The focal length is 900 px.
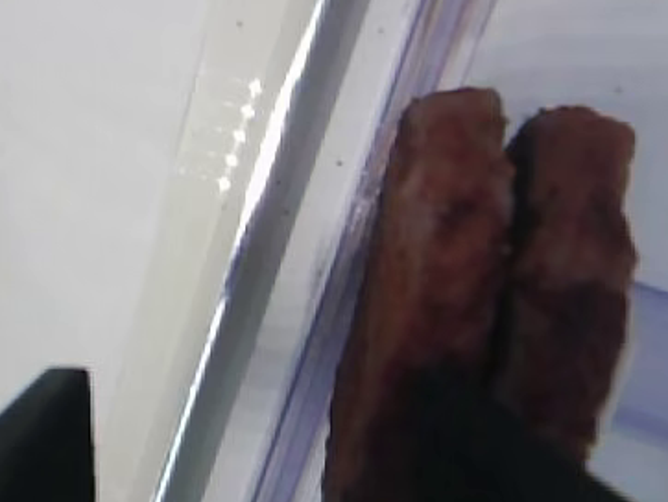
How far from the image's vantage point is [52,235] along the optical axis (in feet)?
0.72

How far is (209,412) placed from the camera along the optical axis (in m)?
0.23

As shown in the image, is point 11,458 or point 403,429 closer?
point 11,458

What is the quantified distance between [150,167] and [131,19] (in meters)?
0.04

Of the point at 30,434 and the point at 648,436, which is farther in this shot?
the point at 648,436

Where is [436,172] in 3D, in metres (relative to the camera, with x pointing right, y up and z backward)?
(0.014, 0.011, -0.128)

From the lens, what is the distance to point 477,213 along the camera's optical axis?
0.408ft

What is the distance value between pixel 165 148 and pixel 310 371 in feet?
0.21

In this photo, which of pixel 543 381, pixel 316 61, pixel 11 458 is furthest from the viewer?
pixel 316 61

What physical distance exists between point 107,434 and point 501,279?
136 millimetres

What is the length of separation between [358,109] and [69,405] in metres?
0.13

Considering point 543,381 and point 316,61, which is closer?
point 543,381

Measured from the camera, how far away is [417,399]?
0.12 meters

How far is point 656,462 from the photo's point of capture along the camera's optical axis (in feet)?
0.72

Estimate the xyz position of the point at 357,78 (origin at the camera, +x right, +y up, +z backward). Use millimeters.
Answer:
(5, 41, -212)

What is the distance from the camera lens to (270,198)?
0.709 feet

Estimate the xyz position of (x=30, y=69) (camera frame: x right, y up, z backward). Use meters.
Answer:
(-0.074, 0.044, -0.214)

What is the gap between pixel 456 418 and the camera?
0.10 meters

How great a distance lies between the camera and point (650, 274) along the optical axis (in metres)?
0.21

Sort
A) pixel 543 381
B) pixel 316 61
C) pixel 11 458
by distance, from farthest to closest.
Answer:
pixel 316 61, pixel 543 381, pixel 11 458

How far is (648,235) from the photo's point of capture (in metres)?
0.21

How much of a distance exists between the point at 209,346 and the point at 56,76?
76 millimetres

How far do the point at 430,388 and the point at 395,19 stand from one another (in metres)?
0.12
